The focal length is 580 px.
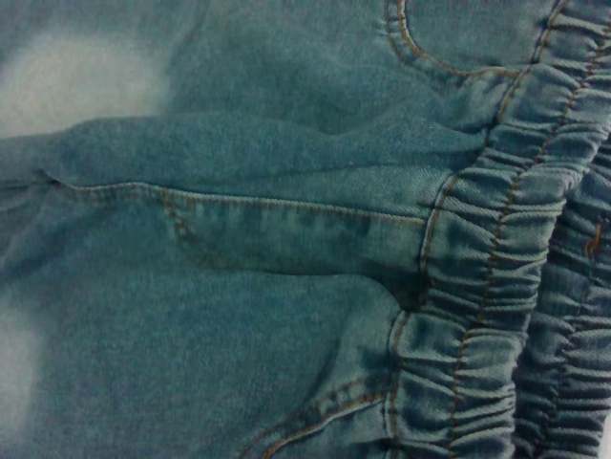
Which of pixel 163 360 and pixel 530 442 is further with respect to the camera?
pixel 163 360

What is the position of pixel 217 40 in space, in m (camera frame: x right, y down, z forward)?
(-0.054, -0.109, 0.333)

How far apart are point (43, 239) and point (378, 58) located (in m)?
0.204

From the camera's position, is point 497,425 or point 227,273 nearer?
point 497,425

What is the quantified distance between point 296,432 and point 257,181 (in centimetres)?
11.2

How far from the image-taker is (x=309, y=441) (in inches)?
8.73

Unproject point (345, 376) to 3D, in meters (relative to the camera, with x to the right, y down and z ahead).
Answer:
(0.013, 0.054, 0.218)

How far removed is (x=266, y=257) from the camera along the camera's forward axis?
0.261 m

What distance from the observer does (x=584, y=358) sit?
0.201 m

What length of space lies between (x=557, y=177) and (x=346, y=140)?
0.087 metres

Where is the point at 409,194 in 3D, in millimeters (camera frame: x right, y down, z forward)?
(39, -15, 230)

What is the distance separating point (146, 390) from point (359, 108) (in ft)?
0.532

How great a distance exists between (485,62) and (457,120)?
0.034 meters

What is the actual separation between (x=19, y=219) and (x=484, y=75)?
25.7cm

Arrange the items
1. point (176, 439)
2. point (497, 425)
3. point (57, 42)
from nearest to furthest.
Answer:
point (497, 425) → point (176, 439) → point (57, 42)

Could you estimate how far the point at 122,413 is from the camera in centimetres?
27.0

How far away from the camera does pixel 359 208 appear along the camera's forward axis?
0.786ft

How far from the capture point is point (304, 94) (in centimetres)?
28.8

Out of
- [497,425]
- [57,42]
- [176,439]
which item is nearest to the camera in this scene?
[497,425]

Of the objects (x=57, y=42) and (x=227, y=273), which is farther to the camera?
(x=57, y=42)

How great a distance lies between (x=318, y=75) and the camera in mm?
287

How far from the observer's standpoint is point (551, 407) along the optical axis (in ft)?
0.661

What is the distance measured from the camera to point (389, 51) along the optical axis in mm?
276
